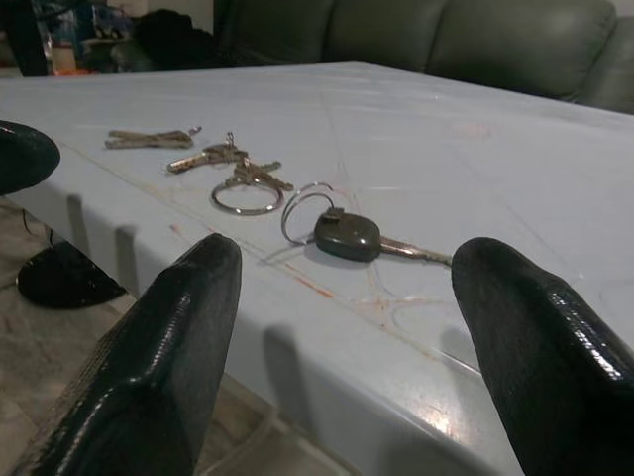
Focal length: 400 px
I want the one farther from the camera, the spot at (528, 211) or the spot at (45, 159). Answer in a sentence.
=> Between the spot at (528, 211) and the spot at (45, 159), the greater distance from the camera belongs to the spot at (528, 211).
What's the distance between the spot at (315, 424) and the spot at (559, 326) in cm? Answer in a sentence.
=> Measured in 3D, the distance from the spot at (315, 424) to the spot at (559, 326) is 10.4 cm.
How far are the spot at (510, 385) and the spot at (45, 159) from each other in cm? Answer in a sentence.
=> The actual distance between the spot at (510, 385) and the spot at (45, 159) is close to 15.5 cm.
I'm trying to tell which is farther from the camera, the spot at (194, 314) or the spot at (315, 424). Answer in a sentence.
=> Of the spot at (194, 314) and the spot at (315, 424), the more remote from the camera is the spot at (315, 424).
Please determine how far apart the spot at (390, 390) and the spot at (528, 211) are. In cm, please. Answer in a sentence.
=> The distance separating the spot at (390, 390) and the spot at (528, 211) is roughly 18.5 cm.
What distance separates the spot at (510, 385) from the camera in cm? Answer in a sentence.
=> In camera coordinates, the spot at (510, 385) has a depth of 7.5 cm.
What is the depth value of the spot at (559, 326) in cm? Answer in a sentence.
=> Looking through the camera, the spot at (559, 326) is about 6.5 cm away.
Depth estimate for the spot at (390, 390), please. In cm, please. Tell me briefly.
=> The camera depth at the spot at (390, 390) is 12.5 cm.
